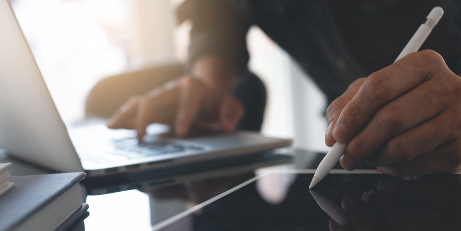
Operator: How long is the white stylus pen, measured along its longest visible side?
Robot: 158 mm
